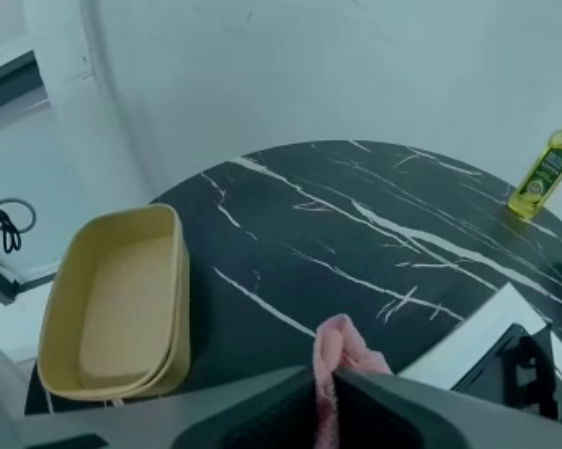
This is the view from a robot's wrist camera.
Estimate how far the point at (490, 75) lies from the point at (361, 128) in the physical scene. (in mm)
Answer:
417
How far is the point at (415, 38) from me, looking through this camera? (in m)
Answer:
0.528
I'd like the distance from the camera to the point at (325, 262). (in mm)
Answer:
247
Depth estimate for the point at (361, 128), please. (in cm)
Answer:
69.0
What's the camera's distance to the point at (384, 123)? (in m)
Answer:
0.699
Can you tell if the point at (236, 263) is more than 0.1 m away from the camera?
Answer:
yep
